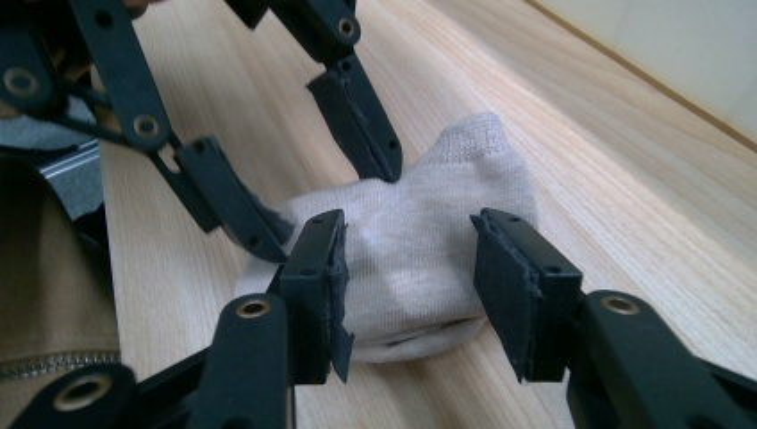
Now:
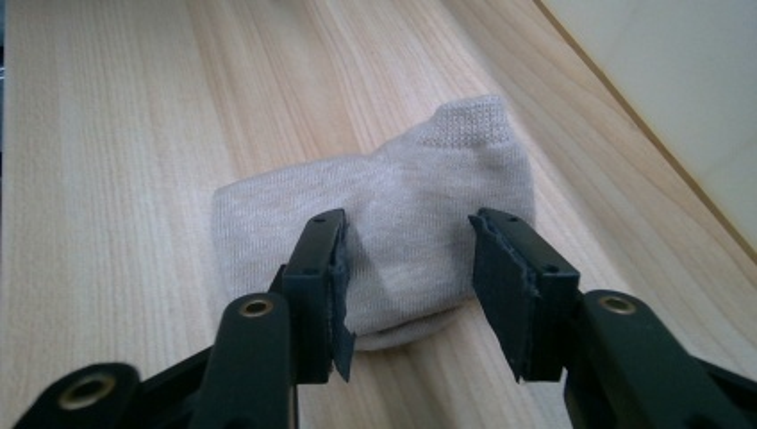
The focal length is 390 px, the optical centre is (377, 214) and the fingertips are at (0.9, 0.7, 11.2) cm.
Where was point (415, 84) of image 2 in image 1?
[448, 88]
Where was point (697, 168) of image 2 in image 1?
[721, 110]
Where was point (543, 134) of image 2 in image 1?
[572, 108]
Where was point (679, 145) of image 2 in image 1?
[700, 94]
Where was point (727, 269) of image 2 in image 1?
out of view
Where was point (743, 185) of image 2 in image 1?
out of view
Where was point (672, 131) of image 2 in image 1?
[690, 83]
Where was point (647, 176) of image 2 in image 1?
[676, 126]
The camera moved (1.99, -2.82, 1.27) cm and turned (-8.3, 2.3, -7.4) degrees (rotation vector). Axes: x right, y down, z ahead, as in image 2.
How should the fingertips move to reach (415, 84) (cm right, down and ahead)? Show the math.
Same point in image 1: (448, 88)
Lens distortion: small
With the camera's turn undone = (448, 88) rotated by (8.3, -2.3, 7.4) degrees = (456, 33)
Shift in y = 33 − 84 = -51 px
Pixels from centre = 33 − 214 = -181 px
Depth = (focal length × move down − pixels from centre × move ahead) / shift = (390 × (-2.82) − (-181) × 1.27) / (-51) = (-1099.8 − (-229.87)) / (-51) = -869.93 / (-51) = 17.1 cm
Right of the camera = (x − centre x) × depth / focal length = (415 − 377) × 17.1 / 390 = 1.7 cm
Down from the camera = (y − centre y) × depth / focal length = (84 − 214) × 17.1 / 390 = -5.7 cm
Offset = (right, down, depth) − fingertips = (1.7, -5.7, 17.1) − (0.9, 0.7, 11.2) = (0.8, -6.4, 5.9) cm
Would the fingertips close on that exact spot? no
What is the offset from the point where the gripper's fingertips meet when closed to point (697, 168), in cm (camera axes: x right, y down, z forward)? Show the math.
Same point in image 1: (721, 110)
Lens distortion: small
With the camera's turn undone = (721, 110) rotated by (8.3, -2.3, 7.4) degrees = (722, 97)
Shift in y = 97 − 168 = -71 px
Pixels from centre = 97 − 214 = -117 px
Depth = (focal length × move down − pixels from centre × move ahead) / shift = (390 × (-2.82) − (-117) × 1.27) / (-71) = (-1099.8 − (-148.59)) / (-71) = -951.21 / (-71) = 13.4 cm
Right of the camera = (x − centre x) × depth / focal length = (697 − 377) × 13.4 / 390 = 11.0 cm
Down from the camera = (y − centre y) × depth / focal length = (168 − 214) × 13.4 / 390 = -1.6 cm
Offset = (right, down, depth) − fingertips = (11.0, -1.6, 13.4) − (0.9, 0.7, 11.2) = (10.1, -2.3, 2.2) cm
Would the fingertips close on that exact spot? no
